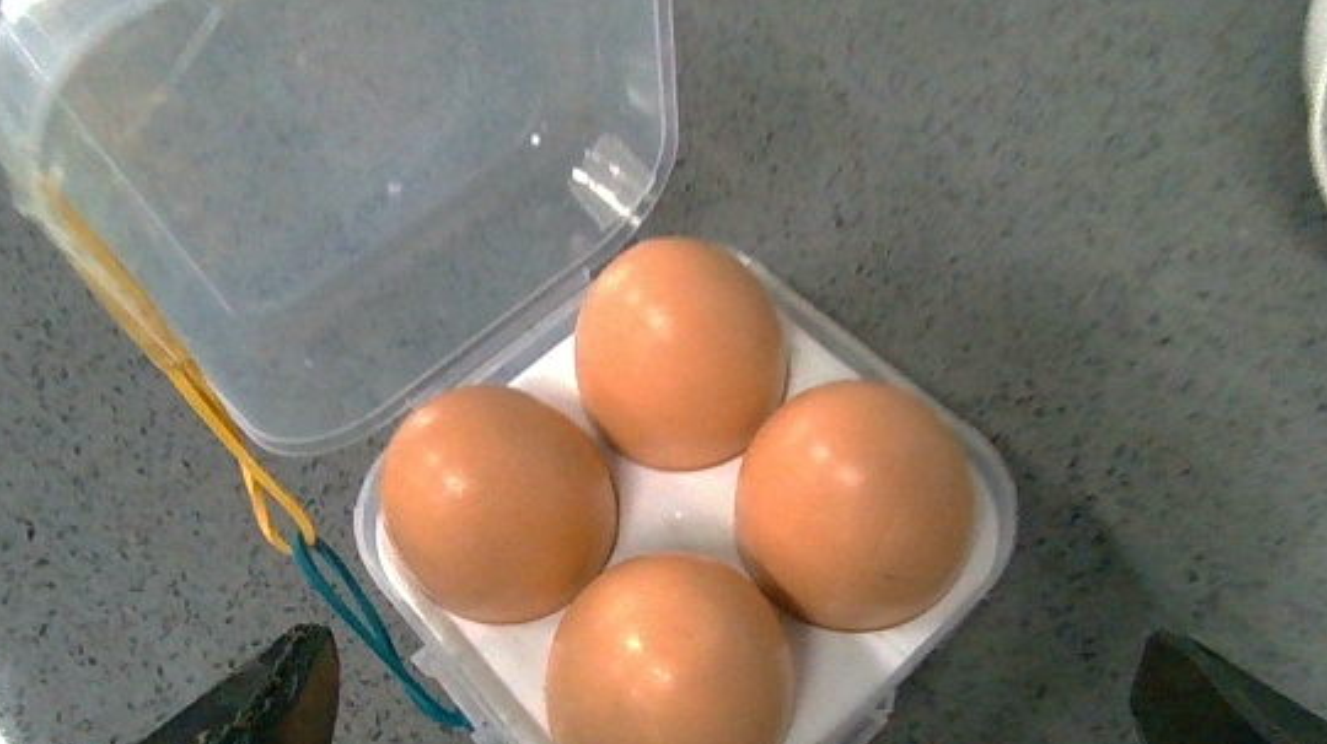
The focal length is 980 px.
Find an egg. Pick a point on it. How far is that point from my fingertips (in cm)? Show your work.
Where the fingertips would meet: at (717, 659), depth ≈ 10.0 cm
Egg: at (669, 671), depth ≈ 14.7 cm
Forward = object depth - fingertip depth = 14.7 - 10.0 = 4.7 cm
Right of the fingertips ≈ -0.4 cm
Down from the fingertips ≈ 1.2 cm
Total distance = sqrt(forward^2 + right^2 + down^2) = sqrt(4.7^2 + (-0.4)^2 + 1.2^2) = 4.9 cm
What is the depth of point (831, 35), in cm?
30.2
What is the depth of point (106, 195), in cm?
14.8
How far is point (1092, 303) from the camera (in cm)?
24.2
